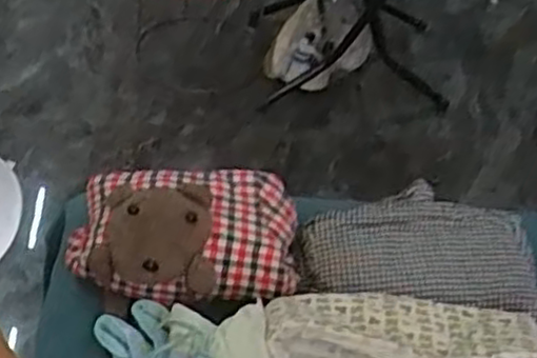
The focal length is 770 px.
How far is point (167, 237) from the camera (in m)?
0.925
